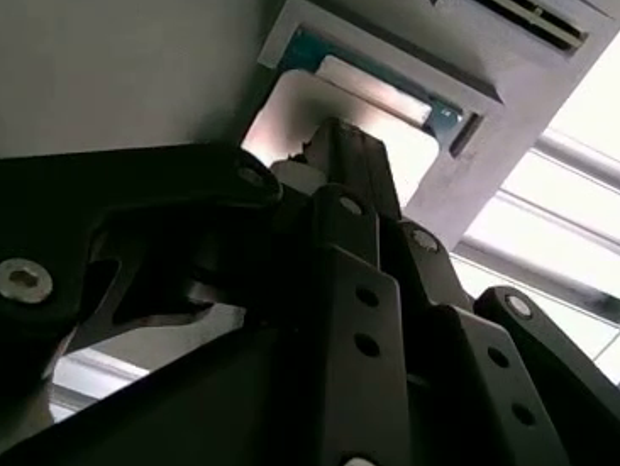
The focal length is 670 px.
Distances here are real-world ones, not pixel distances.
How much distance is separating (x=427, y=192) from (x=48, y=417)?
0.424 ft

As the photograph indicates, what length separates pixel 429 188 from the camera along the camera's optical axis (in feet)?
0.605

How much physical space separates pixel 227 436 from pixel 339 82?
10.1 cm

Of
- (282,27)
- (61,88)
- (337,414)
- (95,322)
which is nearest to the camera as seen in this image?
(337,414)

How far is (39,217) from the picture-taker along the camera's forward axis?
8.5 cm

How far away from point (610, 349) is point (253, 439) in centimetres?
18.7

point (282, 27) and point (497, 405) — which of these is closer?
point (497, 405)

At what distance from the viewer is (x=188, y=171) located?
0.109 metres

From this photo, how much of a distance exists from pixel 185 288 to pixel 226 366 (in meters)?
0.031

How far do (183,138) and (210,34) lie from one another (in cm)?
2.9

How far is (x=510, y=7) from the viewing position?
0.434 ft

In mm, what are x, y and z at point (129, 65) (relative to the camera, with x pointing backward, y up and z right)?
(-167, 42, -46)

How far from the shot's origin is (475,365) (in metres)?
0.094

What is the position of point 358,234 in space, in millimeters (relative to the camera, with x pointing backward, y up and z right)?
(-115, 0, 8)

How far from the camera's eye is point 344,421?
2.84 inches

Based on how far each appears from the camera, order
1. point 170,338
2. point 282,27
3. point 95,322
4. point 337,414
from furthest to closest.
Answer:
point 170,338 > point 282,27 > point 95,322 > point 337,414

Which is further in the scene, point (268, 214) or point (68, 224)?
point (268, 214)

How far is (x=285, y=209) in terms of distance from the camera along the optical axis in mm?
121

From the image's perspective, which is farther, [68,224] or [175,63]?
[175,63]

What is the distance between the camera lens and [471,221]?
0.628 feet

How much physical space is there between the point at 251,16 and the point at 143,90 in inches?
1.36

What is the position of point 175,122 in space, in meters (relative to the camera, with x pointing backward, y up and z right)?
(-0.176, 0.029, -0.036)

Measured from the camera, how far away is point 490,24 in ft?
0.449
